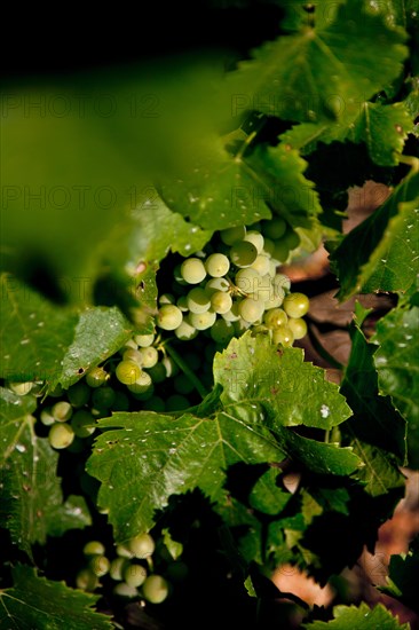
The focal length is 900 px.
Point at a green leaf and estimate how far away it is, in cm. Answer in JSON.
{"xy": [170, 462], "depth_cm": 45.2}
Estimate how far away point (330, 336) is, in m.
0.552
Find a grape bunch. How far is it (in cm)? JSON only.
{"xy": [236, 289], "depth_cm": 45.8}
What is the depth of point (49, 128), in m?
0.289
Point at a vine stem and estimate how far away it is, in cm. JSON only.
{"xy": [187, 370], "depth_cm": 46.4}
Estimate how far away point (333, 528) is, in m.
0.498
